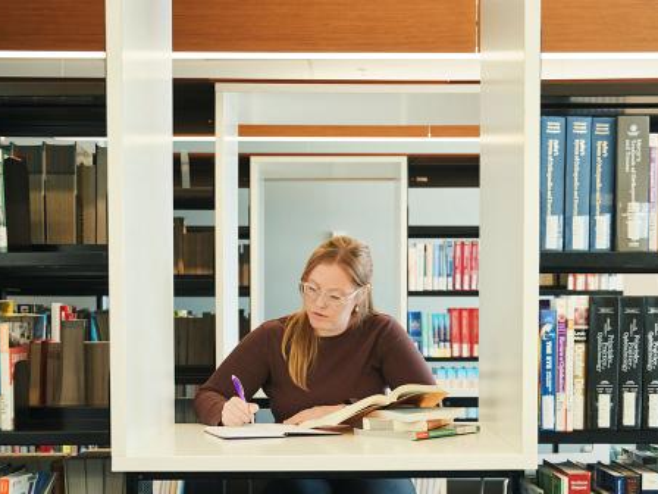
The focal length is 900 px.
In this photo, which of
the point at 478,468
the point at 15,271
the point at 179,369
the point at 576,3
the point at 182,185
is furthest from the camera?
the point at 182,185

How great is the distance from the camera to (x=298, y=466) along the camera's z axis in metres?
1.53

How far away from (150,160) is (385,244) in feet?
17.2

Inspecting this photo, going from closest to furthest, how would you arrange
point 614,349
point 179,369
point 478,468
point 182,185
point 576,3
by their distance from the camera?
point 478,468 → point 614,349 → point 576,3 → point 179,369 → point 182,185

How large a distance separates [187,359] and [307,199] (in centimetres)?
355

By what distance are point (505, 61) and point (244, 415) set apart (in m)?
0.90

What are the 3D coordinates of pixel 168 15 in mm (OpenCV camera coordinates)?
(-354, -509, 1973)

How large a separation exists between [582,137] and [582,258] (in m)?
0.24

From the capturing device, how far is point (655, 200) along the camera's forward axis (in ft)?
6.05

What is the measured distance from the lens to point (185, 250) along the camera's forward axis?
12.8 ft

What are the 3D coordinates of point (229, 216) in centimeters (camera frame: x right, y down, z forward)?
(-34, -10, 312)

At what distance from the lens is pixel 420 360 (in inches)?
92.7

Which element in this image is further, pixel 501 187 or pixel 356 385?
pixel 356 385

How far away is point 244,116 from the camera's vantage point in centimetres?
352

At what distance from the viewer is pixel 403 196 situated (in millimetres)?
4951

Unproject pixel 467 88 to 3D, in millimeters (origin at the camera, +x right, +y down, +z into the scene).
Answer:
(482, -548, 3108)

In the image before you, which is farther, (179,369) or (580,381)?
(179,369)

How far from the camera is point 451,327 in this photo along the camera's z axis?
5.80 meters

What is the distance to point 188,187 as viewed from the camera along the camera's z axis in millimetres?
4685

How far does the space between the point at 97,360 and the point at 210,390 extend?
0.32m

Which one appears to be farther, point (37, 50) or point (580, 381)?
point (37, 50)

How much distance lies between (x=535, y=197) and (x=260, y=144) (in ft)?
16.1

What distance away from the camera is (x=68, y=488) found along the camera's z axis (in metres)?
2.06
